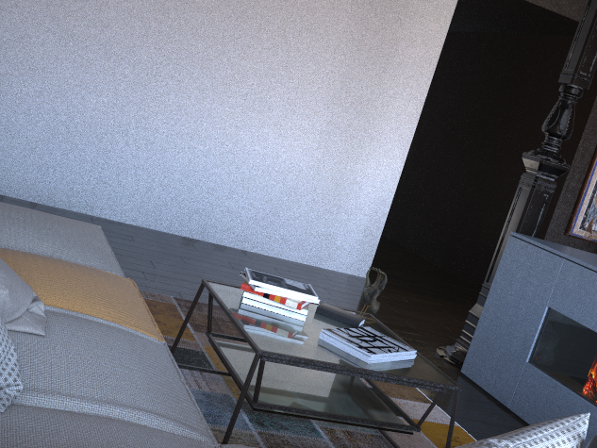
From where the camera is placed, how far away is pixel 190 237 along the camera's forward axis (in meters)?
6.17

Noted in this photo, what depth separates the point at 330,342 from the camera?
2.87 m

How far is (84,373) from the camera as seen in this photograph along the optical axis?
1.92 meters

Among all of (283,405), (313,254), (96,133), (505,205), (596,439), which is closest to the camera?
(596,439)

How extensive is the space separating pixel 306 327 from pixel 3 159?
11.2 feet

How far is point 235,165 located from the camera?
6163mm

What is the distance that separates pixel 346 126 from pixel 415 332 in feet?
5.93

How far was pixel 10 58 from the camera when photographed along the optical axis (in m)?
5.49

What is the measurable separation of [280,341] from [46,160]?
3526 mm

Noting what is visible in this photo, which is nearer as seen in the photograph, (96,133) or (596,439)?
(596,439)

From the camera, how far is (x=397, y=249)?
9019 mm

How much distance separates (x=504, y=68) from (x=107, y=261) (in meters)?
6.06

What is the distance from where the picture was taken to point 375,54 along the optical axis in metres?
6.33

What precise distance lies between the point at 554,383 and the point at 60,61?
12.2 feet

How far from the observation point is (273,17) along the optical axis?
6.01m

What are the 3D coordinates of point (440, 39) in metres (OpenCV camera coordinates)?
(1.08, -1.40, 6.47)

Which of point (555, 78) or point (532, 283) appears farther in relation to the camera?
point (555, 78)

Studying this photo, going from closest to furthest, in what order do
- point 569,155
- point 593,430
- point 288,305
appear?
point 288,305 < point 593,430 < point 569,155

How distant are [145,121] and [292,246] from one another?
4.86 feet

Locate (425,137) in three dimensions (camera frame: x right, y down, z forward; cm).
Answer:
(143, -97, 949)

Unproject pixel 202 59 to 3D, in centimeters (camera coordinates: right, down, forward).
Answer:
(-67, -114, 591)

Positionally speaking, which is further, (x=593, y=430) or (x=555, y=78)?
(x=555, y=78)

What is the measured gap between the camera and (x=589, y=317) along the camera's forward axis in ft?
12.6
